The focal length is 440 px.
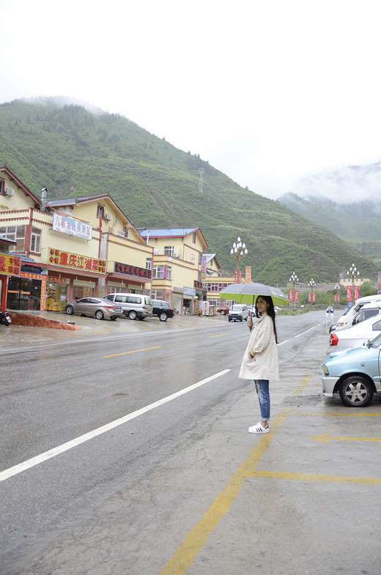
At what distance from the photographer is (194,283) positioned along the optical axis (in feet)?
191

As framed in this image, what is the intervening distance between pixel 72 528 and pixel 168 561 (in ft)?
2.64

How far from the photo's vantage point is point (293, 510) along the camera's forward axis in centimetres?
342

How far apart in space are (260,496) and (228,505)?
1.07 feet

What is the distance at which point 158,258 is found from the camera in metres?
51.3

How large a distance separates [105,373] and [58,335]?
11.5 meters

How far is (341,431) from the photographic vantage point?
18.8ft

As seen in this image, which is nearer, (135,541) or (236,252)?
(135,541)

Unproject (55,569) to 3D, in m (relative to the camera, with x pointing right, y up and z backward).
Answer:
(-0.81, -1.70, -2.67)

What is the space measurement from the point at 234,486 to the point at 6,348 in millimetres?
12840

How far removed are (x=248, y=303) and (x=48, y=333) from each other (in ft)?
52.0

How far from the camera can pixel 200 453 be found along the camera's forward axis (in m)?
4.81

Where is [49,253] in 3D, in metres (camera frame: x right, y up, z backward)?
(-10.16, 2.43, -32.06)

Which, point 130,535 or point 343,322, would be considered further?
point 343,322

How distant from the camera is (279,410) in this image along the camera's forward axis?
707cm

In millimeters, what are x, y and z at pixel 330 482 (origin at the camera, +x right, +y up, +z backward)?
(1249, -1743, -3980)

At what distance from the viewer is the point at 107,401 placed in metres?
7.11

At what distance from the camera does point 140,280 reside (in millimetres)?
44031

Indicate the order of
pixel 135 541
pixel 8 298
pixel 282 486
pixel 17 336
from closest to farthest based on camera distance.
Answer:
pixel 135 541, pixel 282 486, pixel 17 336, pixel 8 298

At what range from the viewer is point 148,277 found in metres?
45.3

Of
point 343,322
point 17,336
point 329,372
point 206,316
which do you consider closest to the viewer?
point 329,372

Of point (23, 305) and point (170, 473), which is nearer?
point (170, 473)

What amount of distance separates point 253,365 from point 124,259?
3749 cm
